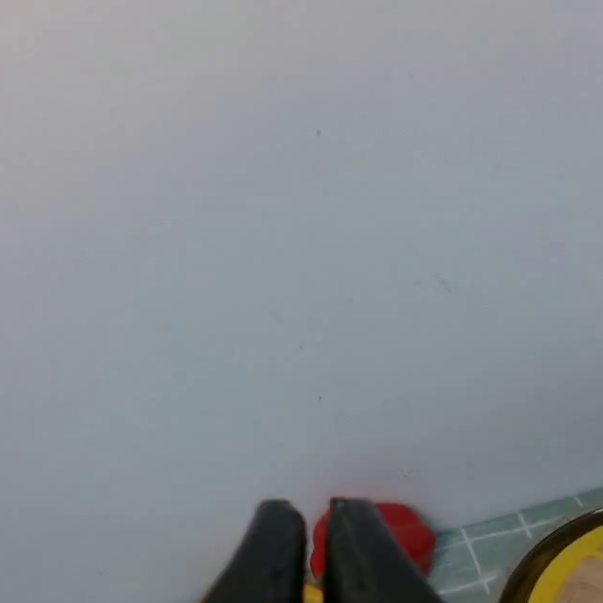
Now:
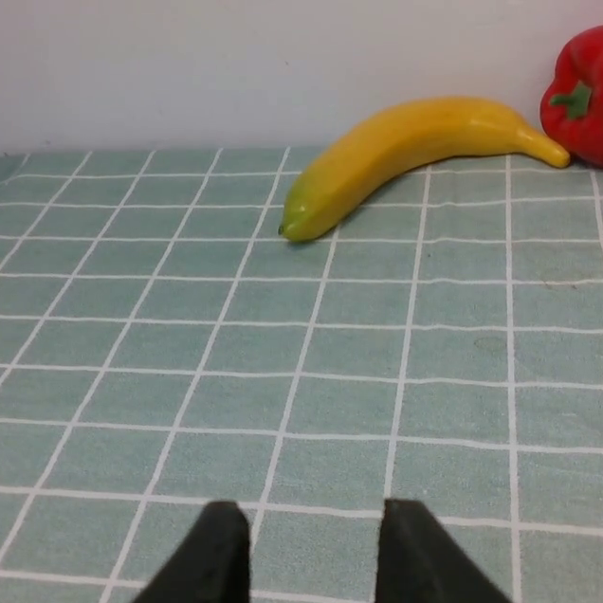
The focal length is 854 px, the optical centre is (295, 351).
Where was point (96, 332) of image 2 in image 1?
out of view
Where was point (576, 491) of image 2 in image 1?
out of view
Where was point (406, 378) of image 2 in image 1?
out of view
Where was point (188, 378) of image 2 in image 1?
out of view
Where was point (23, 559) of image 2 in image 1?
out of view
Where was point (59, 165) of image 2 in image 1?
out of view
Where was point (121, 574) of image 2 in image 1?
out of view
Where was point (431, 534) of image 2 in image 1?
on the gripper
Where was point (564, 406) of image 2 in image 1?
out of view
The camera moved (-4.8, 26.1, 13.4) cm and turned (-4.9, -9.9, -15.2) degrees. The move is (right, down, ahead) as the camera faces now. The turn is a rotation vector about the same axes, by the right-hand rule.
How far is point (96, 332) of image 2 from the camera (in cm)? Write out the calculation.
Match in image 1: out of view, so can't triangulate
Estimated depth ≈ 42.2 cm
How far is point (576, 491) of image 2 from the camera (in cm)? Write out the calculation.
Match in image 1: out of view, so can't triangulate
Estimated depth ≈ 31.7 cm
